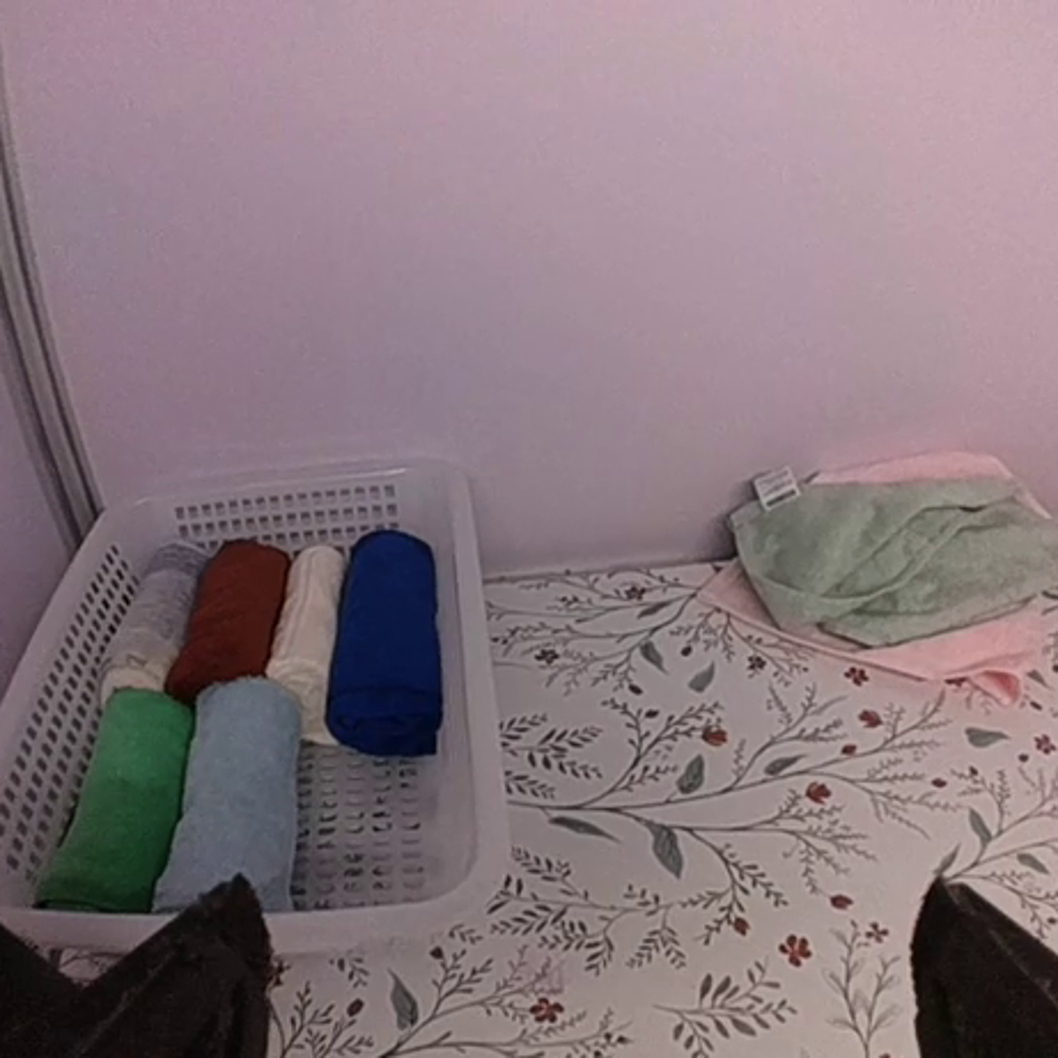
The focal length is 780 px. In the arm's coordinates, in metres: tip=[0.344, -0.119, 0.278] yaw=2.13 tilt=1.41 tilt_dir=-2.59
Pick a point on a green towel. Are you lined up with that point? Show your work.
Green towel: at (106, 866)
Spot straight below the gripper: below the picture
Error right in the picture ≈ -0.214 m
Error up in the picture ≈ 0.108 m
Picture right, in the arm's axes = (cos(yaw), sin(yaw)) = (cos(2.13), sin(2.13)) = (-0.531, 0.848)
Picture up, in the arm's axes = (-sin(yaw), cos(yaw)) = (-0.848, -0.531)
Move = error right * picture right + error up * picture up = -0.214 * (-0.531, 0.848) + 0.108 * (-0.848, -0.531) = (0.022, -0.239) m
Target = tip + move = (0.344, -0.119) + (0.022, -0.239) = (0.366, -0.358) m
Length of the move = sqrt(0.022^2 + (-0.239)^2) = 0.240 m
Lined up (within 0.02 m)? 0.240 >= 0.02, so no
